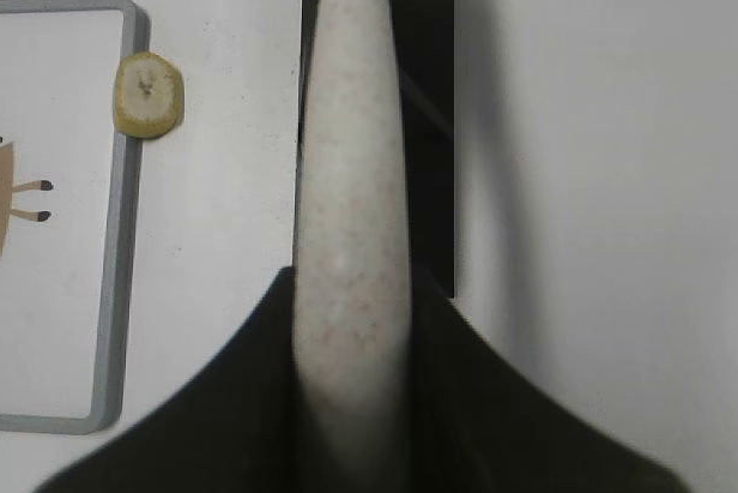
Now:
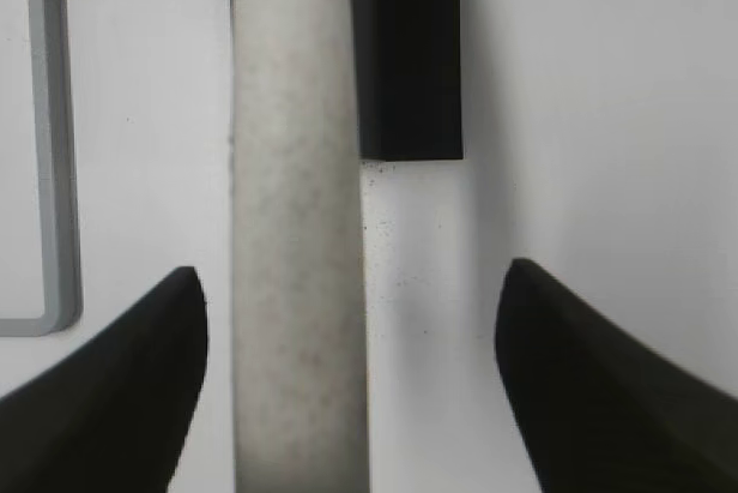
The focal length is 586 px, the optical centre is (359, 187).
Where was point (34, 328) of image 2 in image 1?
[81, 426]
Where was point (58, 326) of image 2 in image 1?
[101, 424]
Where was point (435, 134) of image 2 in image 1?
[432, 276]
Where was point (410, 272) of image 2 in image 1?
hidden
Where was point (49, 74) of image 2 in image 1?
[122, 211]
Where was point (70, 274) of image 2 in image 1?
[116, 379]
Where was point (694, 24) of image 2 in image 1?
[637, 201]
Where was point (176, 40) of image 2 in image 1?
[227, 188]
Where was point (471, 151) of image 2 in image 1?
[461, 291]
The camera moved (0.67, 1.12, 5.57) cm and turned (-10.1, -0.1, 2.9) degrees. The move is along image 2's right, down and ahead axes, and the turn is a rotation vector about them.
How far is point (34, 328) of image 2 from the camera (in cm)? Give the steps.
In image 1: (81, 426)
Lens distortion: small
Without the rotation = (81, 426) rotated by (10.1, 0.1, -2.9) degrees = (107, 325)
Parallax in x = 107 - 34 = 73 px
Pixels from centre = 107 - 359 = -252 px
Depth = (focal length * move right - pixels from centre * move ahead) / parallax = (586 * 0.67 - (-252) * 5.57) / 73 = (392.62 - (-1403.64)) / 73 = 1796.26 / 73 = 24.6 cm
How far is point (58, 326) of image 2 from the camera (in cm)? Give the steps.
In image 1: (101, 424)
Lens distortion: small
Without the rotation = (101, 424) rotated by (10.1, 0.1, -2.9) degrees = (125, 322)
Parallax in x = 125 - 58 = 67 px
Pixels from centre = 125 - 359 = -234 px
Depth = (focal length * move right - pixels from centre * move ahead) / parallax = (586 * 0.67 - (-234) * 5.57) / 67 = (392.62 - (-1303.38)) / 67 = 1696 / 67 = 25.3 cm
